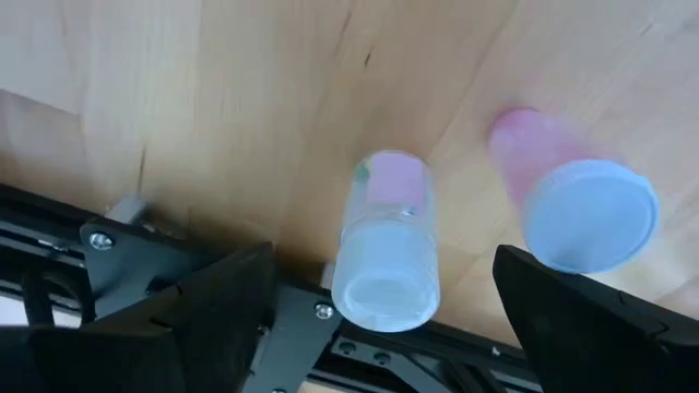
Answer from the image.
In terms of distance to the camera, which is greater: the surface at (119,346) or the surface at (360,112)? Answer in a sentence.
Of the surface at (119,346) and the surface at (360,112), the camera is farther from the surface at (360,112).

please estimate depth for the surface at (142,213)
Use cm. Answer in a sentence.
In this image, the depth of the surface at (142,213) is roughly 17.7 centimeters.

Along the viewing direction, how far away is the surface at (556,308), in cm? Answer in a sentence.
The estimated depth of the surface at (556,308) from the camera is 7.8 centimeters.

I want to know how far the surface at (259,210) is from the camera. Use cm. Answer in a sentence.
The distance from the camera to the surface at (259,210) comes out to 17.0 centimeters.

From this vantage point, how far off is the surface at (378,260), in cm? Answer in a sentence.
The surface at (378,260) sits 9.7 centimeters from the camera.

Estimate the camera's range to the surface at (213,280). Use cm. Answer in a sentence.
The z-distance from the camera to the surface at (213,280) is 7.7 centimeters.

